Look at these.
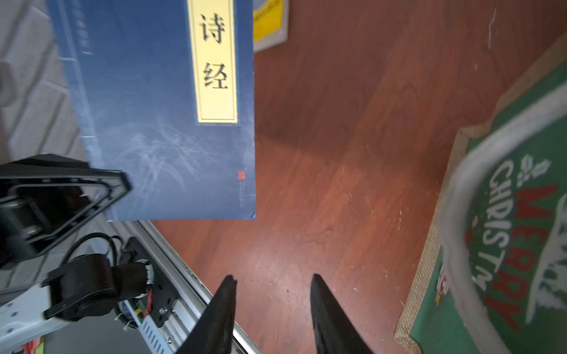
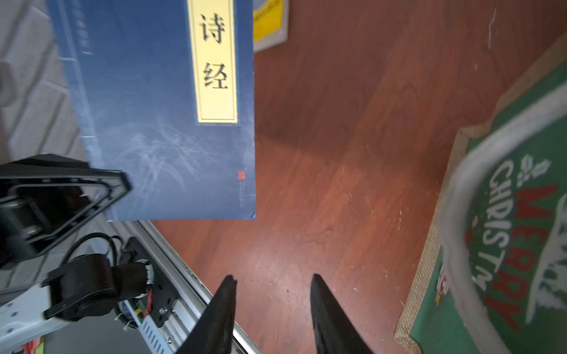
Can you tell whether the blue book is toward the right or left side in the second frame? Left
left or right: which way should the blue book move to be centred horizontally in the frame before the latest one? Right
